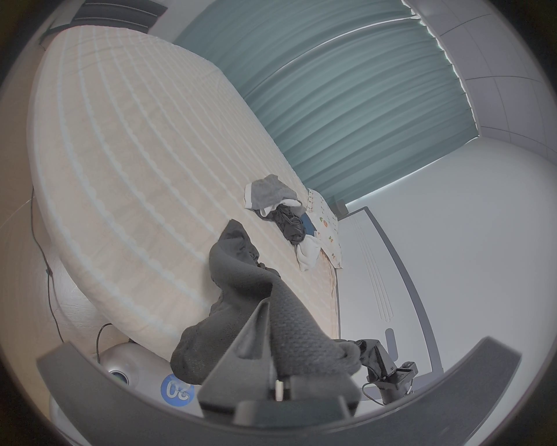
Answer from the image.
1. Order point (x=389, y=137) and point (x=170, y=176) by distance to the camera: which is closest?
Point (x=170, y=176) is closest.
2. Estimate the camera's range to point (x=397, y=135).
122 centimetres.
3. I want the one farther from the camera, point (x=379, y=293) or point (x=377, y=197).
My answer is point (x=377, y=197).
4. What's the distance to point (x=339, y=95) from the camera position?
118 centimetres from the camera.
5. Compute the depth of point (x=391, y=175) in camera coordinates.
About 146 centimetres.
